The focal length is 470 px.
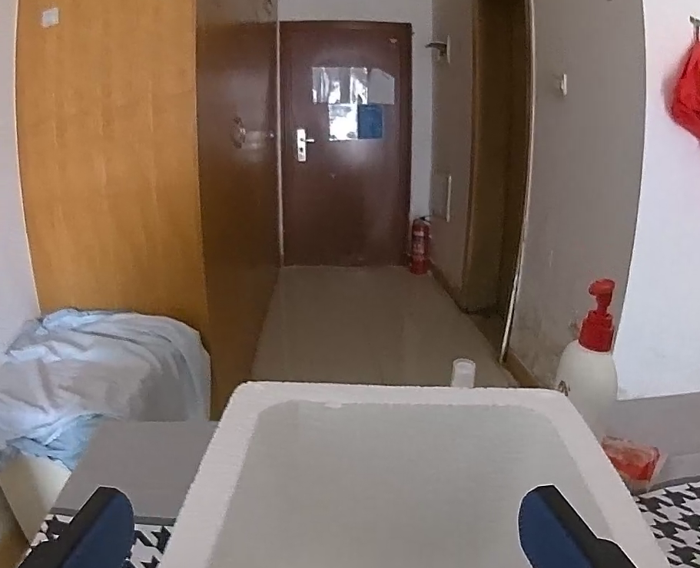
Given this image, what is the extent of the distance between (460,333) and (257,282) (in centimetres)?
116.6

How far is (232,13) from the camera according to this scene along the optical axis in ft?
5.225

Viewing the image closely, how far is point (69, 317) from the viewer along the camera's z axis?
1270mm

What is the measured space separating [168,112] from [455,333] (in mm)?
1977

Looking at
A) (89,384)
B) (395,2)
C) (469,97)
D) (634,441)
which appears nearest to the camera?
(634,441)

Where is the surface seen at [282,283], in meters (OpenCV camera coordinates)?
(-0.491, -0.006, 3.431)

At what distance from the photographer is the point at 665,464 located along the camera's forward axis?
0.398 meters

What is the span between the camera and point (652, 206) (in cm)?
121.9

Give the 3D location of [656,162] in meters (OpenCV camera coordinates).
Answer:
(0.918, -0.399, 1.179)

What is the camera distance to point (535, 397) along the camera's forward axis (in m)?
0.235

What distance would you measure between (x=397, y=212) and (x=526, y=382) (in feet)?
7.103

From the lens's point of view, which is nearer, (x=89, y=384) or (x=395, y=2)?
(x=89, y=384)

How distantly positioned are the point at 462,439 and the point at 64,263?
1.408 metres

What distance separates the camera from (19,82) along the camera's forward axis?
1085 mm

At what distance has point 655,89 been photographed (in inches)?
43.86

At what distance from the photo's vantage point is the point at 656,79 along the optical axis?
110.5 cm

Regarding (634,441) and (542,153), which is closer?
(634,441)

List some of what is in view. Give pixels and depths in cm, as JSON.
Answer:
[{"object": "cloth-covered bin", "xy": [89, 387], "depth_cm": 97.4}, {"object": "white foam box", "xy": [383, 556], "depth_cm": 25.8}, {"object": "pump bottle", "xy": [590, 365], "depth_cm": 32.2}]
